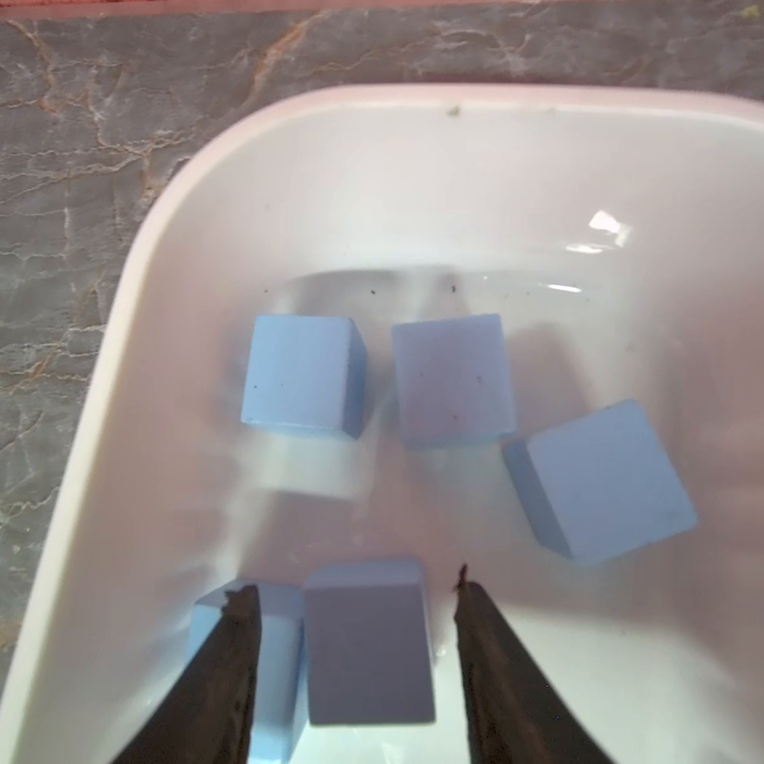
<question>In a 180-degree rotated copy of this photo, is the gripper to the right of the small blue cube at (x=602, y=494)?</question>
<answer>yes</answer>
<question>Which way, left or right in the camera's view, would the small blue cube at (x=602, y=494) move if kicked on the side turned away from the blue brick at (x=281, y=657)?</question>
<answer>left</answer>
